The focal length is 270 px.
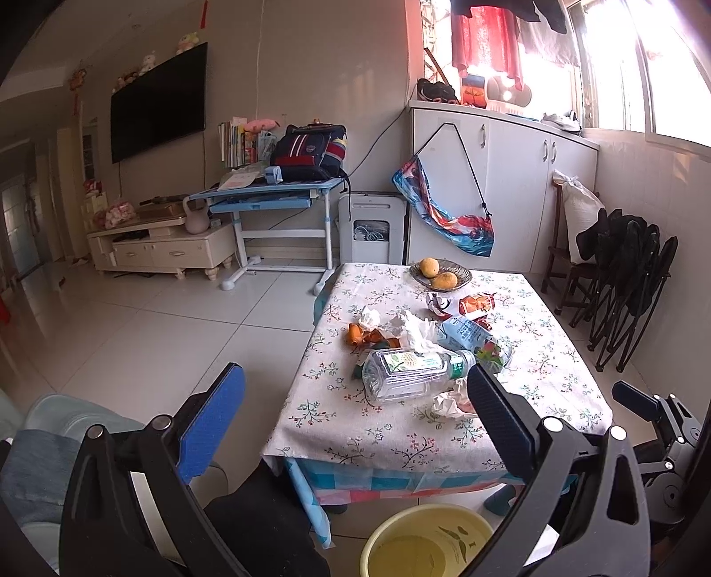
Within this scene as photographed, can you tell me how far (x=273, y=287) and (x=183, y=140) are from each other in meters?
1.364

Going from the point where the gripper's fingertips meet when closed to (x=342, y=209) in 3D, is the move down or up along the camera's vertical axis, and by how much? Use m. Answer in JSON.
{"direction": "up", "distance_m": 0.464}

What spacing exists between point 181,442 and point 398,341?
14.14 inches

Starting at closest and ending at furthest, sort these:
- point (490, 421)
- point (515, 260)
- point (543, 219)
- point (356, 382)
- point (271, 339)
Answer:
1. point (490, 421)
2. point (356, 382)
3. point (271, 339)
4. point (543, 219)
5. point (515, 260)

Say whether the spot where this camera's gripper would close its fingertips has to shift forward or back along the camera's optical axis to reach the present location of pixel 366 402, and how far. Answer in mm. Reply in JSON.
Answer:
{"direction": "forward", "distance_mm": 212}

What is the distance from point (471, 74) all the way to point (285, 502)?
6.743 feet

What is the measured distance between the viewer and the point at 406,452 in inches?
10.98

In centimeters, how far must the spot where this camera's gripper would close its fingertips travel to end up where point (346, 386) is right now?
26.0

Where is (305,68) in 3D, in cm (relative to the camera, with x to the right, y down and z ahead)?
(-29.3, -134.8, 125.2)

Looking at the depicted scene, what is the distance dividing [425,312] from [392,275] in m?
0.165

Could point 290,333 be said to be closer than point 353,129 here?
Yes

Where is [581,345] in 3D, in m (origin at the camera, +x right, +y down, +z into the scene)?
(1.122, 0.283, 0.979)

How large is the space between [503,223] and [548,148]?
0.540 meters

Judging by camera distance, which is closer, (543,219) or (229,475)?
(229,475)

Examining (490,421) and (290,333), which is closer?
(490,421)

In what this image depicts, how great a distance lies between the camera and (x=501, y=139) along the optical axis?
113.1 centimetres

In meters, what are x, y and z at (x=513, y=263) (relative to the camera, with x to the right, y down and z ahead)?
(0.969, -0.150, 1.456)

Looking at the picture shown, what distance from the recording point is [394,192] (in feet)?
5.020

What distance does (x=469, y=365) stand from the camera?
35.6cm

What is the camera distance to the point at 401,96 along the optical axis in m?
1.297

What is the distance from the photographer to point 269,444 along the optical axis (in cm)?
29.2

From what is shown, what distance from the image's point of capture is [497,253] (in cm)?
144.4

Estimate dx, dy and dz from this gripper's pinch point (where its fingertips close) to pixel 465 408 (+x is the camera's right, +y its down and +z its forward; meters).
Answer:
(0.141, 0.118, 0.173)

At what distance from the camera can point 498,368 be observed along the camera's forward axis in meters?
0.336

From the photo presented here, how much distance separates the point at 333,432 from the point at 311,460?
0.183 feet

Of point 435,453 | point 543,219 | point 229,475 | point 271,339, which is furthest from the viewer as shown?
point 543,219

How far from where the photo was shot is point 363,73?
1251 mm
